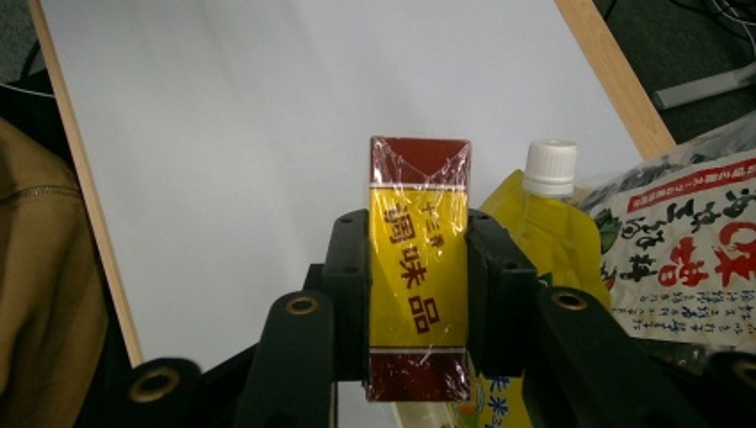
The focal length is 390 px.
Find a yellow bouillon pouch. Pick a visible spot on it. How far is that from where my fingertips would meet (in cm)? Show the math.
Where the fingertips would meet: pixel (408, 236), depth ≈ 11.2 cm
Yellow bouillon pouch: pixel (418, 166), depth ≈ 9.3 cm
Forward = object depth - fingertip depth = 9.3 - 11.2 = -1.9 cm
Right of the fingertips ≈ 0.1 cm
Down from the fingertips ≈ -1.8 cm
Straight-line distance = sqrt(forward^2 + right^2 + down^2) = sqrt((-1.9)^2 + 0.1^2 + (-1.8)^2) = 2.6 cm
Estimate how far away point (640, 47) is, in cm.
139.2
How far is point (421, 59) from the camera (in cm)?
39.9
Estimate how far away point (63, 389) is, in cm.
31.2
